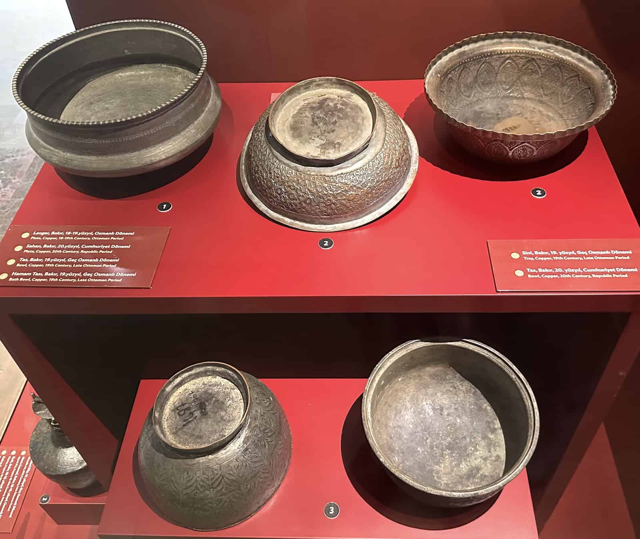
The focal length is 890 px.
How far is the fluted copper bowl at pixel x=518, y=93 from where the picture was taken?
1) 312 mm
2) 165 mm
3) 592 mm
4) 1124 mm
4) 1124 mm
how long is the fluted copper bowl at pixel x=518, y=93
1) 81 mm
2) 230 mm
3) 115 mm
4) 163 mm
2) 230 mm
